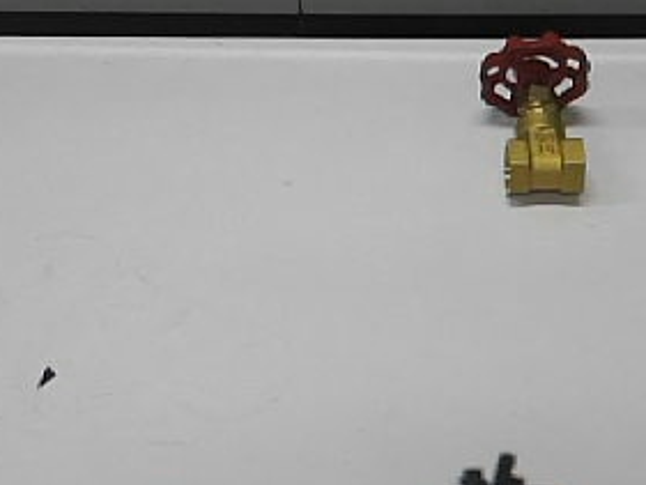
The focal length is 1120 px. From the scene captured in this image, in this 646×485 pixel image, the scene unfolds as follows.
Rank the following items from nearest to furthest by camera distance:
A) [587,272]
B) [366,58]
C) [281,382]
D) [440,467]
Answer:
[440,467]
[281,382]
[587,272]
[366,58]

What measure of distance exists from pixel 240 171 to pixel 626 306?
7.32 inches

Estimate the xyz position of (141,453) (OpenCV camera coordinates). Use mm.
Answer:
(-64, 75, 409)

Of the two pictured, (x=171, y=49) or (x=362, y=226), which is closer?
(x=362, y=226)

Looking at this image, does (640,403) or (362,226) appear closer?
(640,403)

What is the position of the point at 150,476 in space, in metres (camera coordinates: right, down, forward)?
(-0.060, 0.082, 0.402)

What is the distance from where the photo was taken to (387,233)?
0.49 metres

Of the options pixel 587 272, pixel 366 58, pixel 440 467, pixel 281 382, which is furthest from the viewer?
pixel 366 58

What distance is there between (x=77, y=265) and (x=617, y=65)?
0.926ft

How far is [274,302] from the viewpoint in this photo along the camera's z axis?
1.512 feet

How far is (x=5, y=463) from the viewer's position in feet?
1.35

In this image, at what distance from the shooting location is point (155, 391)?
0.43m

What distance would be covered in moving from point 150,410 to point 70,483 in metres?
0.04

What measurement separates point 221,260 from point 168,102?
115 millimetres

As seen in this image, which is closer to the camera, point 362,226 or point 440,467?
point 440,467

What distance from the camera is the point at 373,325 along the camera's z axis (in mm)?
449

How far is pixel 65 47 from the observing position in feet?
1.97

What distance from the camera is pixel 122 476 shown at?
1.323 ft

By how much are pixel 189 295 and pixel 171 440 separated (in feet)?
0.24

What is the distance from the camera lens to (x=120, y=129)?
54.8 centimetres

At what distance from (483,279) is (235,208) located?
4.56 inches

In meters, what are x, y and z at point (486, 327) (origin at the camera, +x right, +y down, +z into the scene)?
(0.065, 0.034, 0.444)

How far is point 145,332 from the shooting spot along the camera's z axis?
0.45m
